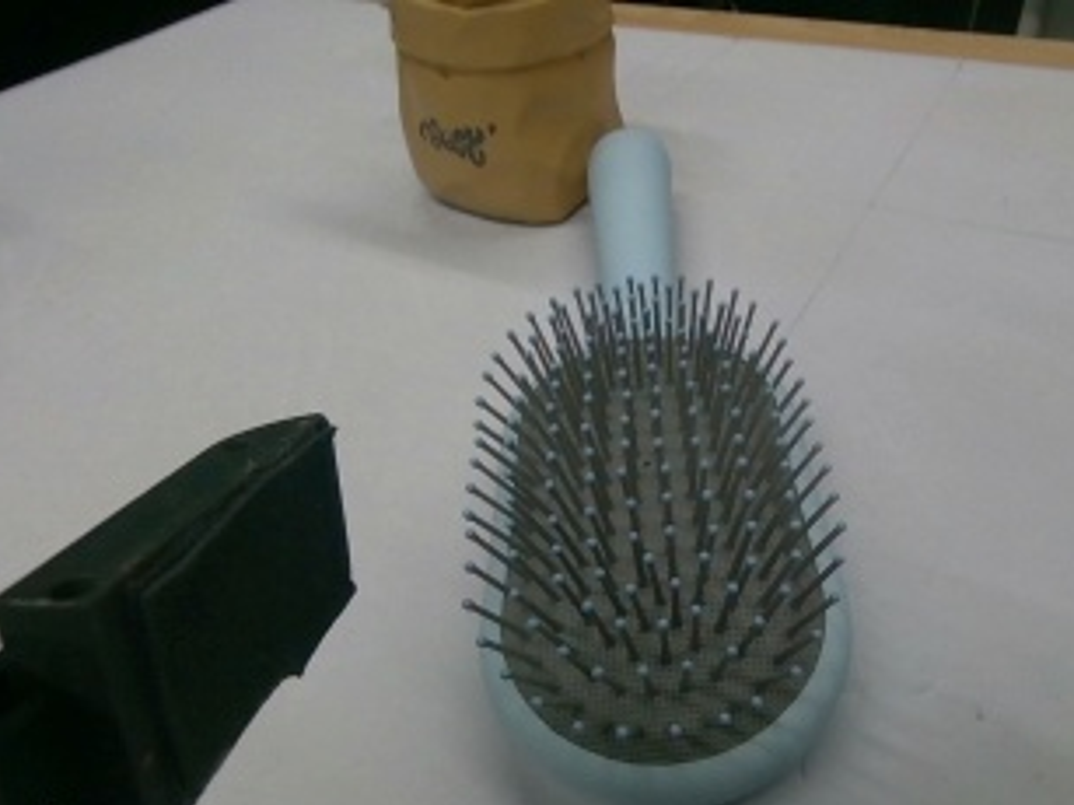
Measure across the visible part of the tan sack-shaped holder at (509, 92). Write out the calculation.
Actual size: about 7.9 cm
Edge pixels: (400, 112), (617, 112)
Apparent size = 617 - 400 = 217 px
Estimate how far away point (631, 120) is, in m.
0.35
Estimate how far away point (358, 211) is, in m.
0.30
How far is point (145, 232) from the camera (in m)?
0.31
